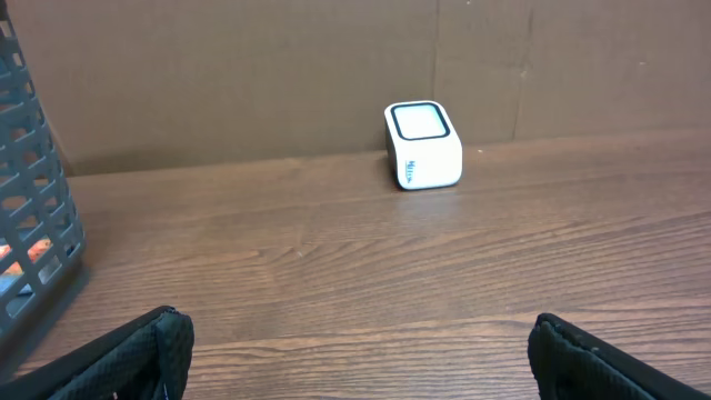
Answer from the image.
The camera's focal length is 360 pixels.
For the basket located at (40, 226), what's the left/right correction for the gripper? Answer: left 272 mm
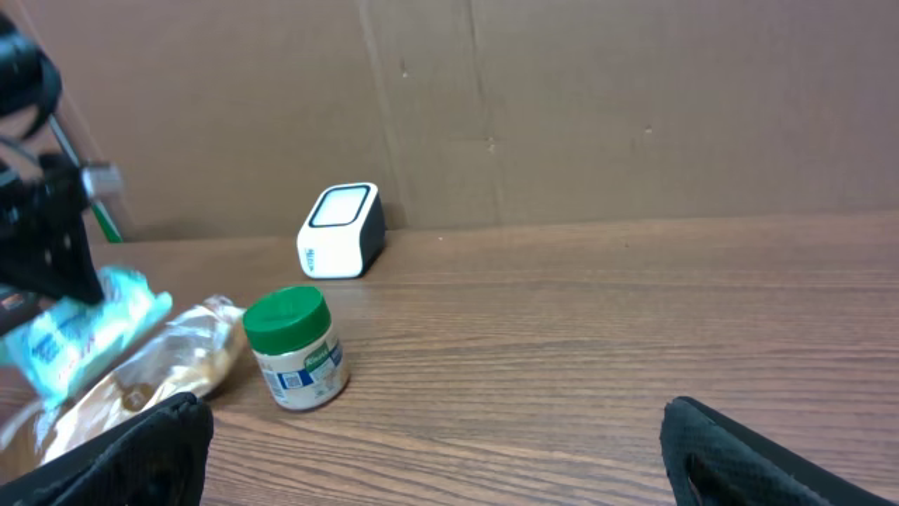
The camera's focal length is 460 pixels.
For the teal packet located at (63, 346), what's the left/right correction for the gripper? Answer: left 311 mm
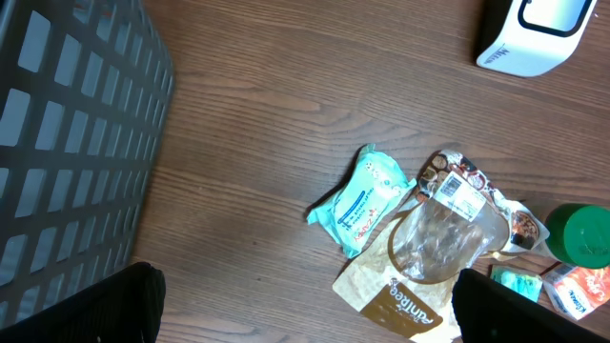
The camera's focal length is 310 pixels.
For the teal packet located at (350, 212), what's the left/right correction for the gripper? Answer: right 50 mm
